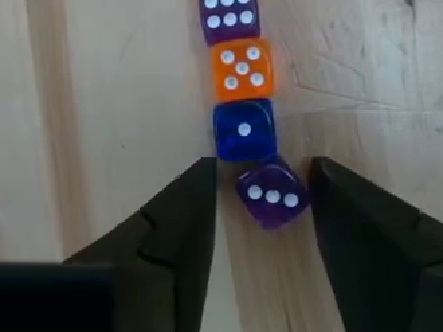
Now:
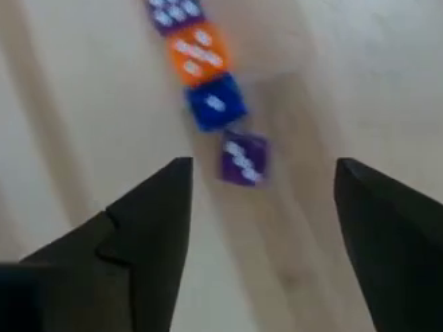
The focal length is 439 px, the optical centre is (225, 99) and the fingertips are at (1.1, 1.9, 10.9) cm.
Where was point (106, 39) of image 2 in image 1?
[144, 40]
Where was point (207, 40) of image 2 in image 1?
[256, 58]
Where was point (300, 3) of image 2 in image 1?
[366, 36]
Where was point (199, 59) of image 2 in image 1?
[242, 77]
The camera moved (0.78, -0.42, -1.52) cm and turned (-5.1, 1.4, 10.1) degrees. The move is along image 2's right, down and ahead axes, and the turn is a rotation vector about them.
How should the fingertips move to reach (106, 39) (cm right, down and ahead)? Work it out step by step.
Same point in image 1: (144, 40)
Lens distortion: small
Corrected for the turn = (144, 40) rotated by (5.1, -1.4, -10.1) degrees = (119, 16)
Disparity in y = 16 - 39 = -23 px
Pixels from centre = 16 - 99 = -83 px
Depth = (focal length * move down - pixels from centre * move ahead) / disparity = (439 * (-0.42) - (-83) * (-1.52)) / (-23) = (-184.38 - 126.16) / (-23) = -310.54 / (-23) = 13.5 cm
Right of the camera = (x - centre x) * depth / focal length = (106 - 225) * 13.5 / 439 = -3.7 cm
Down from the camera = (y - centre y) * depth / focal length = (39 - 99) * 13.5 / 439 = -1.8 cm
From the fingertips = (right, down, depth) - fingertips = (-3.7, -1.8, 13.5) - (1.1, 1.9, 10.9) = (-4.8, -3.7, 2.6) cm
Between the fingers? no
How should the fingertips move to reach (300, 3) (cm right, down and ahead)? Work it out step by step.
Same point in image 1: (366, 36)
Lens distortion: small
Corrected for the turn = (366, 36) rotated by (5.1, -1.4, -10.1) degrees = (340, -27)
Disparity in x = 340 - 300 = 40 px
Pixels from centre = 340 - 225 = 115 px
Depth = (focal length * move right - pixels from centre * move ahead) / disparity = (439 * 0.78 - 115 * (-1.52)) / 40 = (342.42 - (-174.8)) / 40 = 517.22 / 40 = 12.9 cm
Right of the camera = (x - centre x) * depth / focal length = (300 - 225) * 12.9 / 439 = 2.2 cm
Down from the camera = (y - centre y) * depth / focal length = (3 - 99) * 12.9 / 439 = -2.8 cm
From the fingertips = (right, down, depth) - fingertips = (2.2, -2.8, 12.9) - (1.1, 1.9, 10.9) = (1.1, -4.7, 2.0) cm
Between the fingers? no
